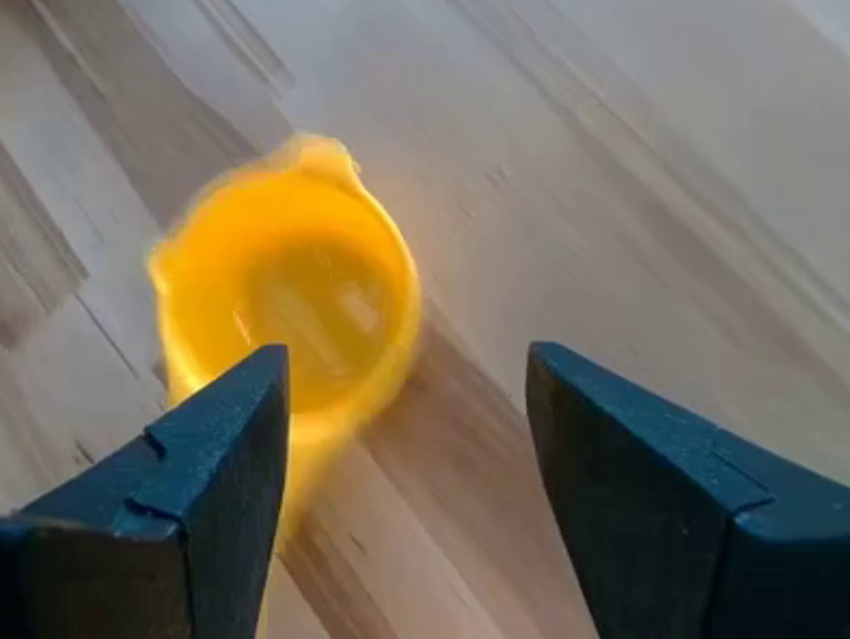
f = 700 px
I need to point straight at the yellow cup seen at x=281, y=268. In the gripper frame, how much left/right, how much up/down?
1.3in left; 1.1in down.
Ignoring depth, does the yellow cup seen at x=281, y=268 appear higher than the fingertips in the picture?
Yes.
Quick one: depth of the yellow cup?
~8.8in.
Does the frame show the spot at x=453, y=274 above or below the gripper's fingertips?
Above.
